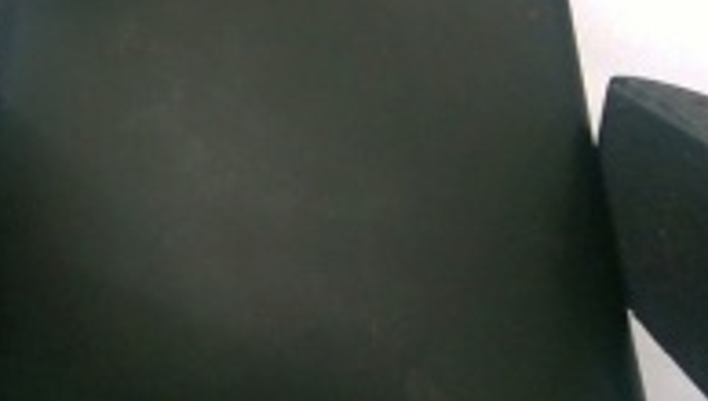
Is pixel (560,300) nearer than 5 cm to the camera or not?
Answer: No.
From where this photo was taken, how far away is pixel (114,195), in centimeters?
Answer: 9.7 cm.
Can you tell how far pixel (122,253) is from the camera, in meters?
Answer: 0.095 m.
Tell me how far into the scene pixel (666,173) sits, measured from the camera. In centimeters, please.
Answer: 9.5 cm.
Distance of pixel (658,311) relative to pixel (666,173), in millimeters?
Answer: 16 mm.
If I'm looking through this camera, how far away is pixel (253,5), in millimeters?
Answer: 111 mm.
